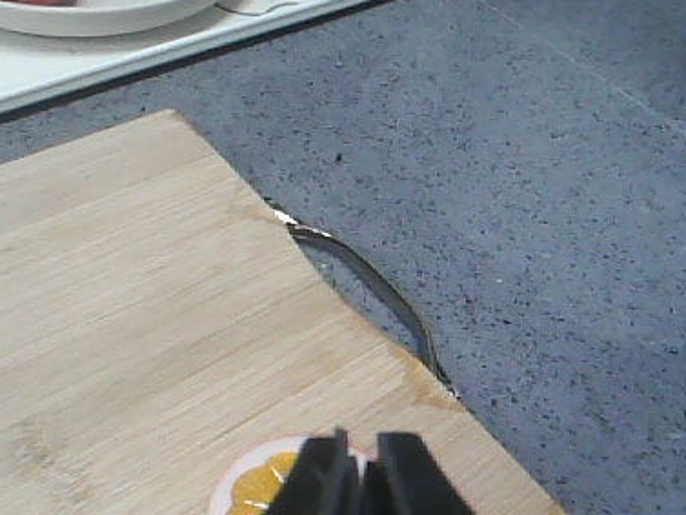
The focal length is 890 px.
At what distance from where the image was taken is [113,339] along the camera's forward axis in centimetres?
29.5

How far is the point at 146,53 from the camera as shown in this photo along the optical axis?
1.340 feet

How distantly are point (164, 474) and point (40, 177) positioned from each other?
139mm

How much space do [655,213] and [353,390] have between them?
0.18 metres

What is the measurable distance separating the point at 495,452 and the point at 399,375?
0.04 meters

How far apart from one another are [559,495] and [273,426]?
0.318ft

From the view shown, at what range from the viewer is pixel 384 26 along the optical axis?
1.558ft

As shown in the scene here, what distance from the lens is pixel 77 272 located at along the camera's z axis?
12.34 inches

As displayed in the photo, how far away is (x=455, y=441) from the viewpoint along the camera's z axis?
11.06 inches

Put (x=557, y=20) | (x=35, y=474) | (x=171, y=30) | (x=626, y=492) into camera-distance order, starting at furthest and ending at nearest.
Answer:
1. (x=557, y=20)
2. (x=171, y=30)
3. (x=626, y=492)
4. (x=35, y=474)

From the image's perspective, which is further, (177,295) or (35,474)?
(177,295)

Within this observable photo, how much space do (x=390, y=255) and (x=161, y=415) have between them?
0.12m

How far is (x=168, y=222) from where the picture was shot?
0.34 meters

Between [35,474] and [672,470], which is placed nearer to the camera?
[35,474]

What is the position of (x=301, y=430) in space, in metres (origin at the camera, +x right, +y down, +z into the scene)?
(-0.013, 0.054, 0.278)

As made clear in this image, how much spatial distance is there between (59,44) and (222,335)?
19.9 cm

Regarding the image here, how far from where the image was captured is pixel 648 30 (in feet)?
1.64

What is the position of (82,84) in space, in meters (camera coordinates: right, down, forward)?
(-0.114, -0.076, 0.398)

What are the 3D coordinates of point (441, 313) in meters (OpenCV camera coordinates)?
(0.038, 0.022, 0.339)

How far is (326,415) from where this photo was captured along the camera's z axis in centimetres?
28.3

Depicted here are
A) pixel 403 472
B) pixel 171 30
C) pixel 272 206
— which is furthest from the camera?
pixel 171 30

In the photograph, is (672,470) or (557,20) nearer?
(672,470)

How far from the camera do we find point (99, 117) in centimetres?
39.8
